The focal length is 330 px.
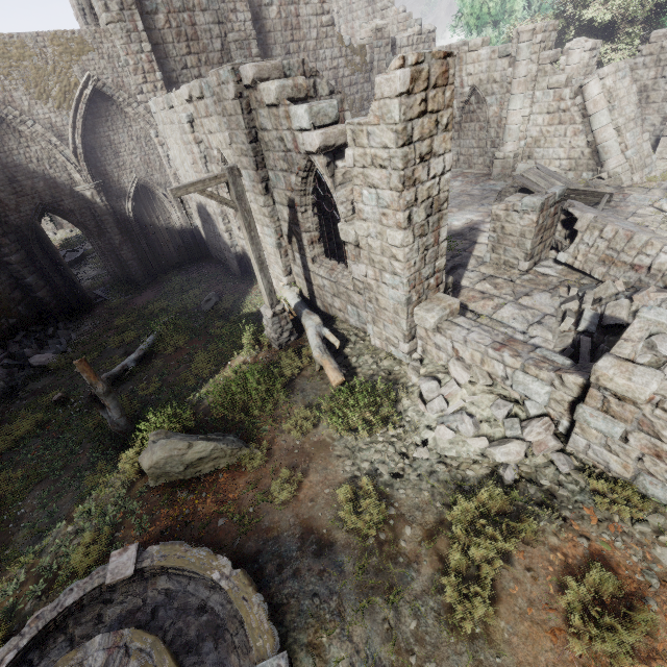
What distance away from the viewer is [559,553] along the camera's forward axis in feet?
14.4

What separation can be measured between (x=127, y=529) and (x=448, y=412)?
621 centimetres

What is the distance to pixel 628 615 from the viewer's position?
12.5ft

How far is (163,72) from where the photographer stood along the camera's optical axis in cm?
1510

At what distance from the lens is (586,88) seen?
13.7 metres

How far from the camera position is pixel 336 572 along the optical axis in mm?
4723

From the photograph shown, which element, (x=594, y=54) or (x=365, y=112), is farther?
(x=365, y=112)

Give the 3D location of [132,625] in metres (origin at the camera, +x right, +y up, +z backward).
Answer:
(-2.44, -3.56, -4.06)

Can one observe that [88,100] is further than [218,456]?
Yes

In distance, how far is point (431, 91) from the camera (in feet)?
17.1

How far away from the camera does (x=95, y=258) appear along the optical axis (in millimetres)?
22688

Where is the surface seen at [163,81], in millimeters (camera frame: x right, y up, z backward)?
(-7652, 11303, -14977)

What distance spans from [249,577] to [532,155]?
20.6 metres

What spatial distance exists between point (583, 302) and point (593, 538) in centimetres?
525

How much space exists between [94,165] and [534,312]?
59.4 feet

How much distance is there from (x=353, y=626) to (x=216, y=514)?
2.89m

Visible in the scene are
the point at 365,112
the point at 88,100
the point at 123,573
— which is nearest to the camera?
the point at 123,573

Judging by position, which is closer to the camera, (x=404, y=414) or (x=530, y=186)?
(x=404, y=414)

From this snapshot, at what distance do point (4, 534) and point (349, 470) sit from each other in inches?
270

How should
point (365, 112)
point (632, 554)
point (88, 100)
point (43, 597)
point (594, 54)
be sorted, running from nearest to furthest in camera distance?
point (632, 554) < point (43, 597) < point (88, 100) < point (594, 54) < point (365, 112)

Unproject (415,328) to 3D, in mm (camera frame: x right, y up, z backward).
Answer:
(1860, 107, -7582)

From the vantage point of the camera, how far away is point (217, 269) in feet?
53.7

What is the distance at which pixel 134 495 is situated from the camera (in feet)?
21.5
